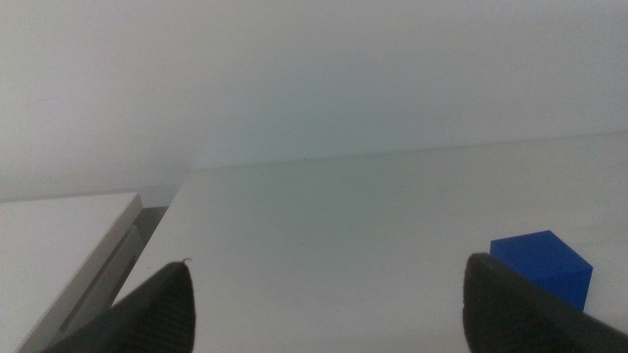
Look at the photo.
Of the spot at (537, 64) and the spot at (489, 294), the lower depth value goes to the spot at (489, 294).
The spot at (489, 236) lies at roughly four hundred forty-four millimetres from the camera.
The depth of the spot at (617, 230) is four hundred thirty-three millimetres.
